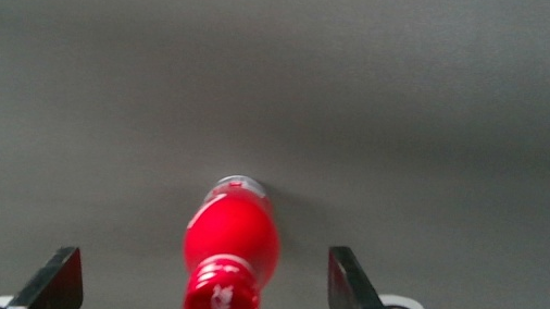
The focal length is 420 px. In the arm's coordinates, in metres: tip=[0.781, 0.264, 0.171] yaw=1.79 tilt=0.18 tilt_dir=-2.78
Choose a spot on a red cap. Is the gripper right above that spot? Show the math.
Red cap: pixel (223, 294)
Going straight down, the gripper lands at: (212, 218)
Gap right in the image ≈ 0.007 m
Gap up in the image ≈ -0.021 m
Image right, in the arm's axes = (cos(yaw), sin(yaw)) = (cos(1.79), sin(1.79)) = (-0.217, 0.976)
Image up, in the arm's axes = (-sin(yaw), cos(yaw)) = (-0.976, -0.217)
Move = gap right · image right + gap up · image up = 0.007 · (-0.217, 0.976) + (-0.021) · (-0.976, -0.217) = (0.019, 0.011) m
Target = tip + move = (0.781, 0.264) + (0.019, 0.011) = (0.800, 0.275) m
Distance to move = √(0.019² + 0.011²) = 0.022 m
Lined up (within 0.02 m)? 0.022 ≥ 0.02, so no
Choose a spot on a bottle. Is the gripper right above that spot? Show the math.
Bottle: pixel (229, 243)
Going straight down, the gripper lands at: (212, 218)
Gap right in the image ≈ 0.009 m
Gap up in the image ≈ -0.008 m
Image right, in the arm's axes = (cos(yaw), sin(yaw)) = (cos(1.79), sin(1.79)) = (-0.217, 0.976)
Image up, in the arm's axes = (-sin(yaw), cos(yaw)) = (-0.976, -0.217)
Move = gap right · image right + gap up · image up = 0.009 · (-0.217, 0.976) + (-0.008) · (-0.976, -0.217) = (0.006, 0.011) m
Target = tip + move = (0.781, 0.264) + (0.006, 0.011) = (0.787, 0.275) m
Distance to move = √(0.006² + 0.011²) = 0.013 m
Lined up (within 0.02 m)? 0.013 < 0.02, so yes
